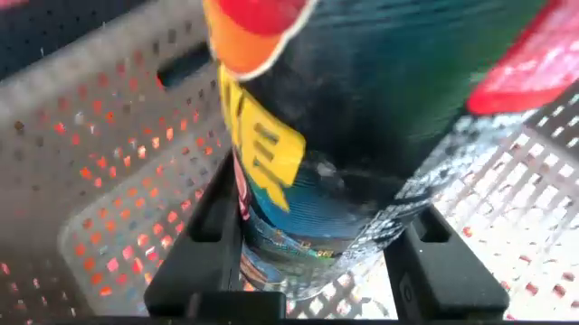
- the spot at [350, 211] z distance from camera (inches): 2.4
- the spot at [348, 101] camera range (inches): 1.6
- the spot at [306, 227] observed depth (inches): 2.7
